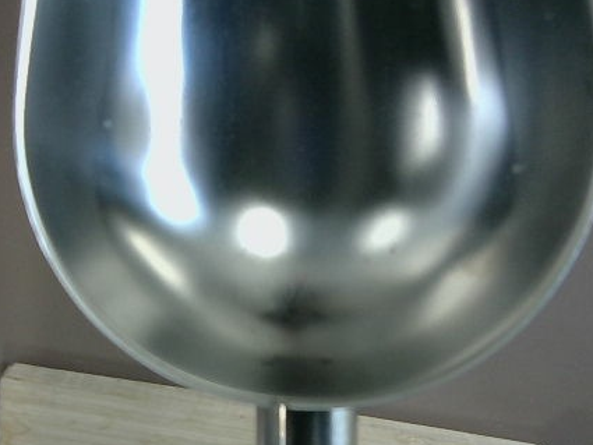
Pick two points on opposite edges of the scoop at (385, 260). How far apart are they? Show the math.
Real span ≈ 8.5 cm
Edges: (49, 260), (572, 260)
Span in the image = 572 - 49 = 523 px
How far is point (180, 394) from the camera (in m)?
0.37
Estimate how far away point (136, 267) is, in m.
0.11
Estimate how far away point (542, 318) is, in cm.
37.0
